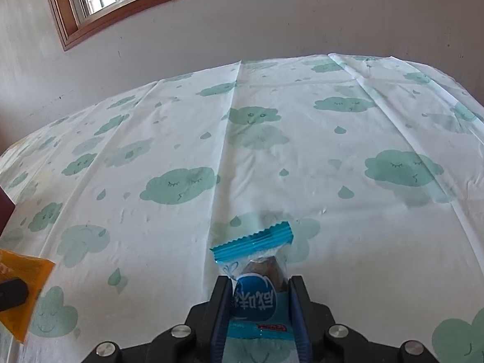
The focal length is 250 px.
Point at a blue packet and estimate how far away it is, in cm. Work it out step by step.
Position in the image: (254, 259)
Edges: (251, 234), (252, 338)
Apparent size = √((252 − 251)² + (338 − 234)²) = 104 px
True size ≈ 5.0 cm
Distance from the camera = focal length × true size ÷ apparent size = 250 × 5.0 ÷ 104 = 12.0 cm
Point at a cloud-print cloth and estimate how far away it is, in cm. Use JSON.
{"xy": [431, 231], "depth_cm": 13.8}
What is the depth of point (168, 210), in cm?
18.5
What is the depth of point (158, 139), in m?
0.265
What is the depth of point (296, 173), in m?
0.191
